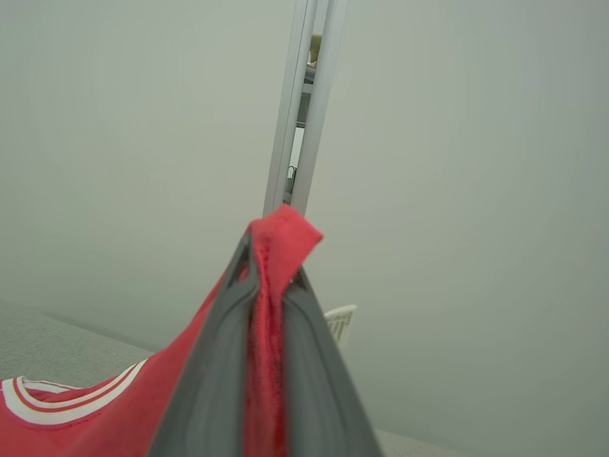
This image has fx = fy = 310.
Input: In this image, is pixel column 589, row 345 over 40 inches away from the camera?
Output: Nope
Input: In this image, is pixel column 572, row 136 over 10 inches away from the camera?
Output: Yep
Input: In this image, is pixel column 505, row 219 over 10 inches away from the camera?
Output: Yep
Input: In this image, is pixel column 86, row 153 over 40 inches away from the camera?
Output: Nope
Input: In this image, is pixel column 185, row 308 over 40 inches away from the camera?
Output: Nope
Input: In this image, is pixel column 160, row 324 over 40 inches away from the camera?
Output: Nope
